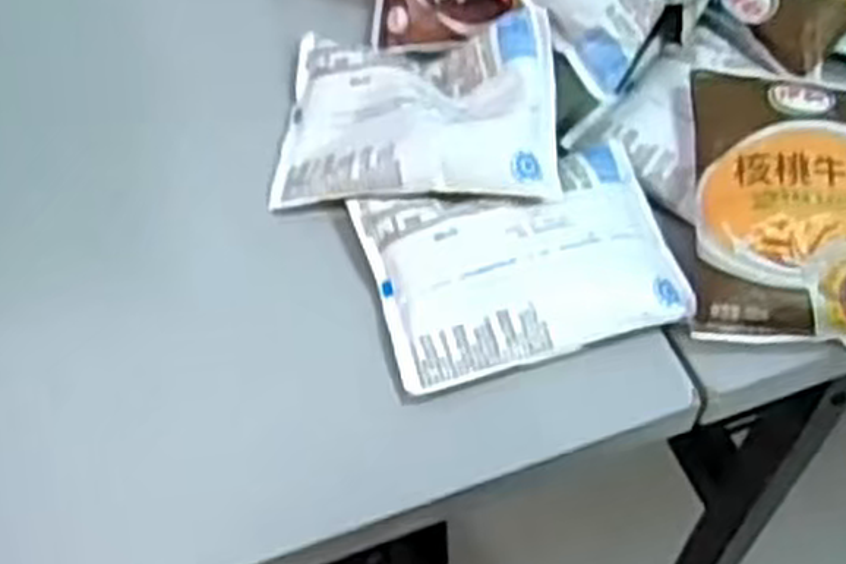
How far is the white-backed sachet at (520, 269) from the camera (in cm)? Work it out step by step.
Edge pixels: (379, 308), (661, 226)
Real size ≈ 12.7 cm
Size in the image = √((661 − 379)² + (308 − 226)²) = 294 px
Focal length ≈ 1130 px
Depth = focal length × real size ÷ size in the image = 1130 × 12.7 ÷ 294 = 48.8 cm
